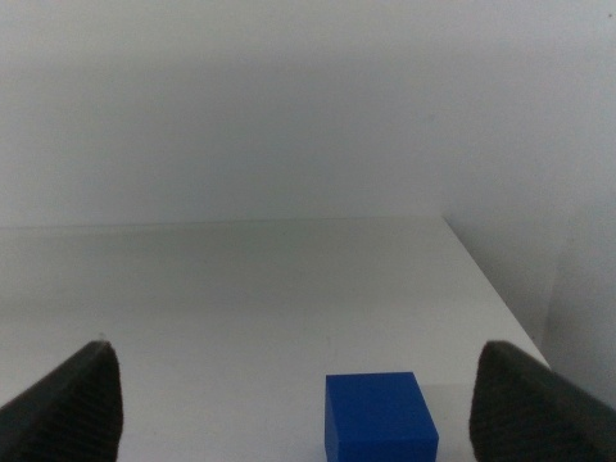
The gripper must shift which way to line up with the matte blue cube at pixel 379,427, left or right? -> Right, as far as I can tell.
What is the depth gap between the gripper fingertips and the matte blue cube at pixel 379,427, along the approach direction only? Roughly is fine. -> About 148 millimetres along the axis.
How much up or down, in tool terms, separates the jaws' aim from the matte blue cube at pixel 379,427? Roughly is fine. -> Nudge it 127 millimetres down.
